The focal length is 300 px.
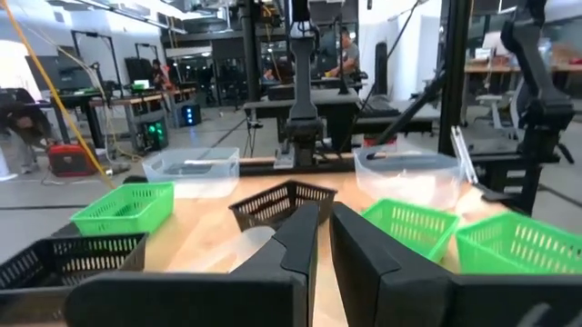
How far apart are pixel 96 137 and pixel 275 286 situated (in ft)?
16.943

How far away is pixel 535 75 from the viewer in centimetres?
71.5

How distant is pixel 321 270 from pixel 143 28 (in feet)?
16.488

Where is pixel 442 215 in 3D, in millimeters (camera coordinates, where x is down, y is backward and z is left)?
(67, -398, -202)

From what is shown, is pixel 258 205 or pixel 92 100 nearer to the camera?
pixel 258 205

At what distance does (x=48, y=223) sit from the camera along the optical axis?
245.1 centimetres

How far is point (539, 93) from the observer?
0.703 metres

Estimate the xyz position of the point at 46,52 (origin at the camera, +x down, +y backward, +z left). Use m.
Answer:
(-1.493, -3.813, 3.228)

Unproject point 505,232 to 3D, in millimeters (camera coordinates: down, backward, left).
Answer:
(89, -393, -285)

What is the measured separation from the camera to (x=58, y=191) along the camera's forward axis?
127.00 inches

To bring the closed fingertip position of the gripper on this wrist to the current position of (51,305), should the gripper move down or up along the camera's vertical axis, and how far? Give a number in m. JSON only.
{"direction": "down", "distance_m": 0.127}

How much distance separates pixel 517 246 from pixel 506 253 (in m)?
0.018

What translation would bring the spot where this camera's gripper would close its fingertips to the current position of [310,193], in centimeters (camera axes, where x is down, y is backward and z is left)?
(3.2, -43.7, -2.1)

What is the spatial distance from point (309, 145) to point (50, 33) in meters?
4.741

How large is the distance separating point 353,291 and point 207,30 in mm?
5065

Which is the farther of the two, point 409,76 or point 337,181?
point 409,76

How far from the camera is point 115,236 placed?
0.396m

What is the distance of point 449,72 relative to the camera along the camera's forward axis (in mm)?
696

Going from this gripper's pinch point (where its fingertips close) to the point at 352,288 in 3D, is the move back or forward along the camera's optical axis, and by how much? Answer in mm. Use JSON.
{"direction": "back", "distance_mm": 35}

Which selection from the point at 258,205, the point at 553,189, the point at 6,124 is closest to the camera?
the point at 258,205

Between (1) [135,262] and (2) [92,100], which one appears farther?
(2) [92,100]

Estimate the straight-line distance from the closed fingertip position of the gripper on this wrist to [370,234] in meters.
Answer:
0.034

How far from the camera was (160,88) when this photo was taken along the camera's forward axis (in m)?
4.439

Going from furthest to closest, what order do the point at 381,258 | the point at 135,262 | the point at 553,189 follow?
1. the point at 553,189
2. the point at 135,262
3. the point at 381,258

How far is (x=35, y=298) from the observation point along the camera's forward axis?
0.977ft

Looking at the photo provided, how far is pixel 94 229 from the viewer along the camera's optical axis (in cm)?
44.8

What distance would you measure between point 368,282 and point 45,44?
5213 mm
